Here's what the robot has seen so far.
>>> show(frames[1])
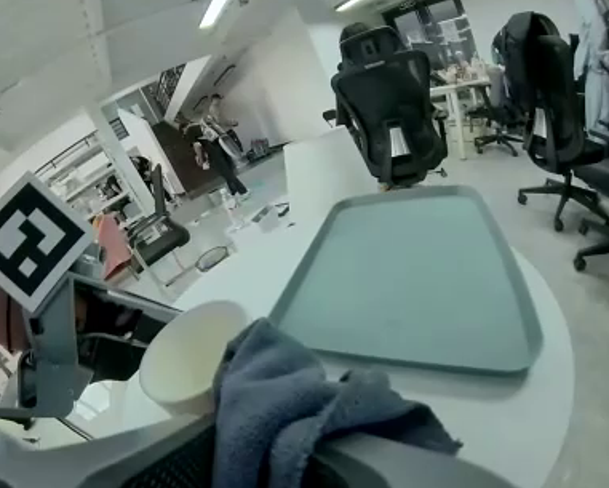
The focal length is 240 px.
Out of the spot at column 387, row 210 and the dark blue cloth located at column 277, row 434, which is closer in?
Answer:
the dark blue cloth located at column 277, row 434
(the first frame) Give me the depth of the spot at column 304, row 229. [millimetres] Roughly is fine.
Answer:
around 458 mm
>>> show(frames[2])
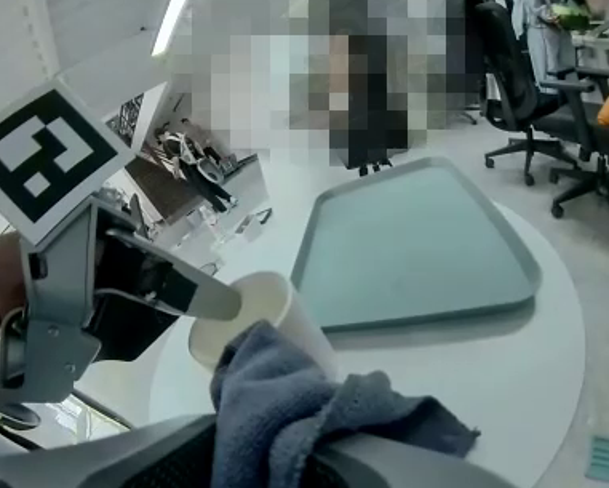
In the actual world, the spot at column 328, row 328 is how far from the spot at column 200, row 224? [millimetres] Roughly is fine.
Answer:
around 4186 mm
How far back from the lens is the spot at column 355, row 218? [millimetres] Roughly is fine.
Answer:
around 380 mm
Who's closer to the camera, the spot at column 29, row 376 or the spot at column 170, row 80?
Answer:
the spot at column 29, row 376
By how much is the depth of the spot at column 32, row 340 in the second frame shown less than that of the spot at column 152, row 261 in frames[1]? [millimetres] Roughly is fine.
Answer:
1423 mm
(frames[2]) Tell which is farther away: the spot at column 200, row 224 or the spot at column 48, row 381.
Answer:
the spot at column 200, row 224
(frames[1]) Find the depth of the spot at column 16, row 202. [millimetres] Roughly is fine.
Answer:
around 75 mm
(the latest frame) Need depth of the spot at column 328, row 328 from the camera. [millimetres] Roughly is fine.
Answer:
around 212 mm
